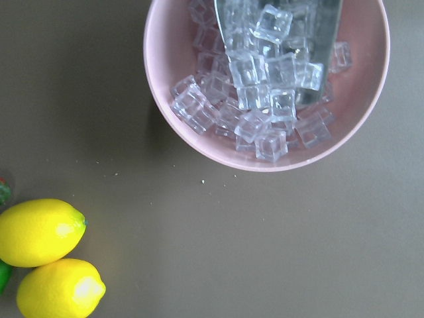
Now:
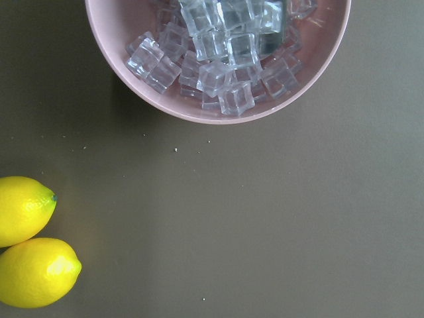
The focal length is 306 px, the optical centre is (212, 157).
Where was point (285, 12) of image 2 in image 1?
[325, 72]
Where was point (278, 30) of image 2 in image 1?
[317, 88]
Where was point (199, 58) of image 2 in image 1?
[240, 107]
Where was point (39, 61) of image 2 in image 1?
[80, 89]
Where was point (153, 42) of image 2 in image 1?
[196, 87]
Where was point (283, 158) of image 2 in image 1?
[304, 196]
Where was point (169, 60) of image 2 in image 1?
[210, 104]
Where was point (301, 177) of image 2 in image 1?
[320, 216]
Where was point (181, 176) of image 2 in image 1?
[205, 207]
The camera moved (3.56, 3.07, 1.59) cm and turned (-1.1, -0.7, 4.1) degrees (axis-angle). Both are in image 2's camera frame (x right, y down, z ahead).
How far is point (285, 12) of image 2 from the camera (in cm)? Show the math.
Match in image 1: (325, 72)
Lens distortion: small
Corrected for the turn = (325, 72) rotated by (1.1, 0.7, -4.1) degrees = (323, 57)
Disparity in y = 57 - 12 = 45 px
Pixels from centre = 57 - 157 = -100 px
Depth = (focal length × move down - pixels from centre × move ahead) / disparity = (306 × 3.07 - (-100) × 1.59) / 45 = (939.42 - (-159)) / 45 = 1098.42 / 45 = 24.4 cm
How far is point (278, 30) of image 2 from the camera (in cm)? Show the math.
Match in image 1: (317, 88)
Lens distortion: small
Corrected for the turn = (317, 88) rotated by (1.1, 0.7, -4.1) degrees = (316, 74)
Disparity in y = 74 - 30 = 44 px
Pixels from centre = 74 - 157 = -83 px
Depth = (focal length × move down - pixels from centre × move ahead) / disparity = (306 × 3.07 - (-83) × 1.59) / 44 = (939.42 - (-131.97)) / 44 = 1071.39 / 44 = 24.3 cm
